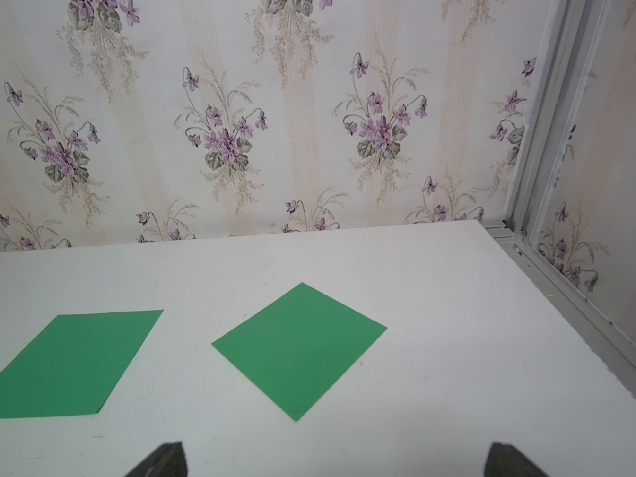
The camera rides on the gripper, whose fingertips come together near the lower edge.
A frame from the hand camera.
Along the gripper's pointing direction, how far is the fingertip plane from the green sheet @ <60, 379>? Tell me briefly.
Answer: Around 15.2 centimeters forward.
Quick one: is the green sheet @ <60, 379> leftward of the tool tip? Return a boolean.
Answer: True
